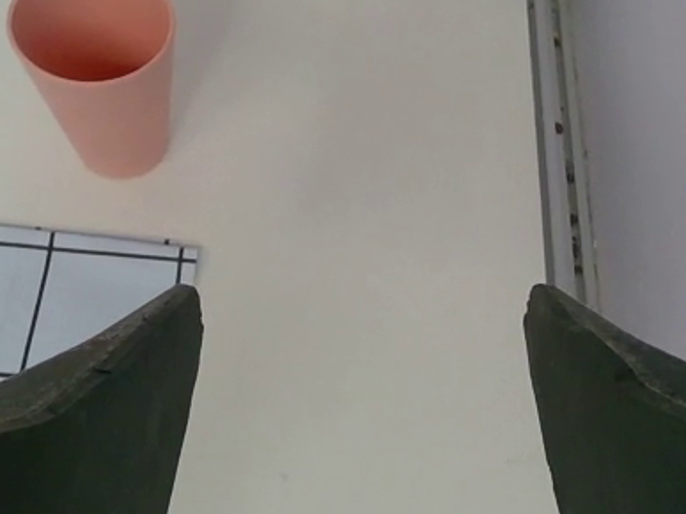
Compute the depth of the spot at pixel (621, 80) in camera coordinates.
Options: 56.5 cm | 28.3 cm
56.5 cm
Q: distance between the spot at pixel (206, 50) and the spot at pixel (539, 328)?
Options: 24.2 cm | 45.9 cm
45.9 cm
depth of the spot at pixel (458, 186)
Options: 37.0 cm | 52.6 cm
52.6 cm
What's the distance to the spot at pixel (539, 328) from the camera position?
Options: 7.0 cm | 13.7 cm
13.7 cm
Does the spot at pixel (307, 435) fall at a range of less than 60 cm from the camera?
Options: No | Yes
Yes
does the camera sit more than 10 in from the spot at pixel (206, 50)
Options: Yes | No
Yes
